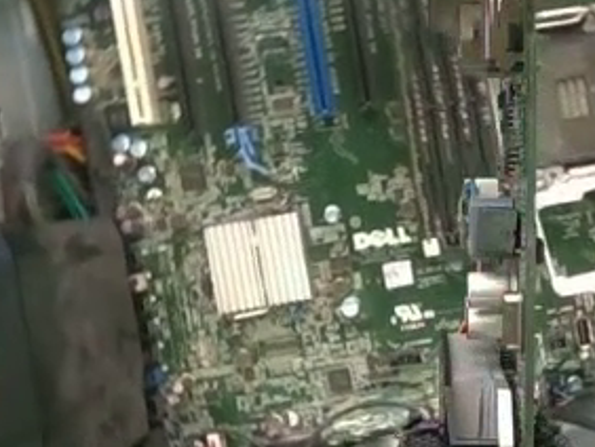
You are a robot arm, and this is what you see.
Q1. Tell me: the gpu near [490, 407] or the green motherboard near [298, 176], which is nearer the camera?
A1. gpu

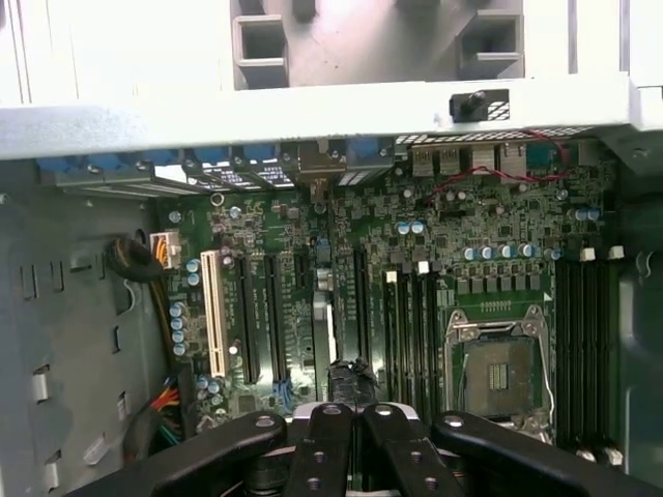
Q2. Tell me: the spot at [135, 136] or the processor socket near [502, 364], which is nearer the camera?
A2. spot at [135, 136]

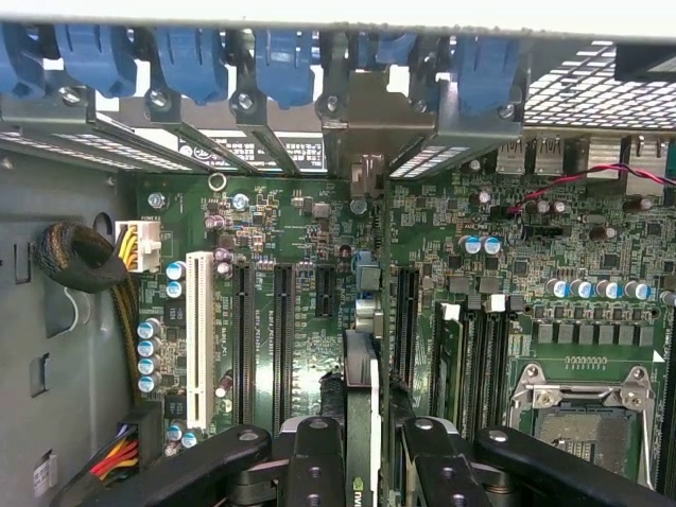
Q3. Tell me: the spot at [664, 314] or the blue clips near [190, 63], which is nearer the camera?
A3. blue clips near [190, 63]

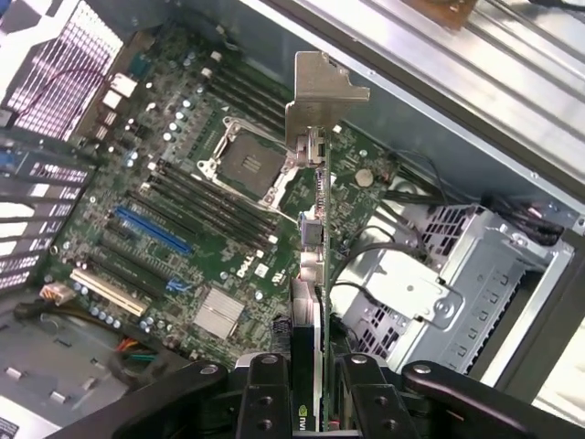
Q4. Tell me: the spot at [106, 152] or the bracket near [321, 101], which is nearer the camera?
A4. bracket near [321, 101]

